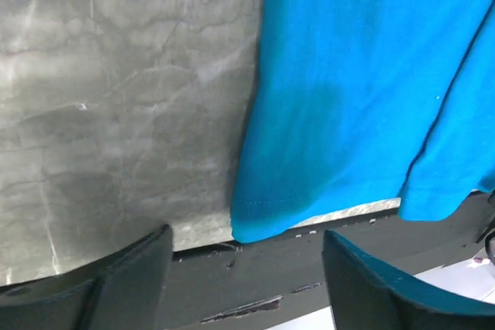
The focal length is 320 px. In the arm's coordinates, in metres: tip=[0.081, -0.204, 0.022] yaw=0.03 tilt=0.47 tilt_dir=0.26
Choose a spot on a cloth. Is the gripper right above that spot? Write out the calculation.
Cloth: pixel (387, 99)
Where the gripper would land: (240, 225)
Offset right in the picture ≈ 0.075 m
Offset up in the picture ≈ 0.048 m
Picture right, in the arm's axes = (cos(yaw), sin(yaw)) = (cos(0.03), sin(0.03)) = (1.000, 0.030)
Picture up, in the arm's axes = (-sin(yaw), cos(yaw)) = (-0.030, 1.000)
Move = offset right · picture right + offset up · picture up = 0.075 · (1.000, 0.030) + 0.048 · (-0.030, 1.000) = (0.074, 0.050) m
New position = tip + move = (0.081, -0.204) + (0.074, 0.050) = (0.155, -0.154) m
Distance to move = √(0.074² + 0.050²) = 0.089 m
Lined up (within 0.02 m)? 0.089 ≥ 0.02, so no
